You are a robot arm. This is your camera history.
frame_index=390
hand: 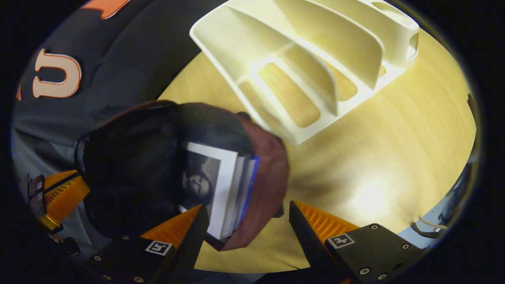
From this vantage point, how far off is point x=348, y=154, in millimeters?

234 millimetres

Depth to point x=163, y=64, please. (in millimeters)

393 millimetres

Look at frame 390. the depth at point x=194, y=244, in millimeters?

82 millimetres

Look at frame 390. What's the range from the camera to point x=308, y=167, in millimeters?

262 millimetres

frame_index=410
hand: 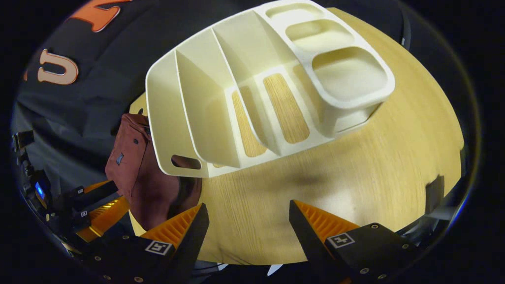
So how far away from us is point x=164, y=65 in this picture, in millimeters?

217 millimetres

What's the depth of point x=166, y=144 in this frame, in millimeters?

234 millimetres

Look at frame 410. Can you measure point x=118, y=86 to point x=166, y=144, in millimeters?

443 millimetres

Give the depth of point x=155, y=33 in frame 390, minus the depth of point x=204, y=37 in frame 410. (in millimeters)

88 millimetres

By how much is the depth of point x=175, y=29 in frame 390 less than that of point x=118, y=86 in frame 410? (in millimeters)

77 millimetres

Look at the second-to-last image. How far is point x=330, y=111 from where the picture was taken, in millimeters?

236 millimetres

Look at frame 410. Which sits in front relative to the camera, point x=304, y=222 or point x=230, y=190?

point x=304, y=222

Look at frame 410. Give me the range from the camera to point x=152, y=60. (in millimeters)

396 millimetres

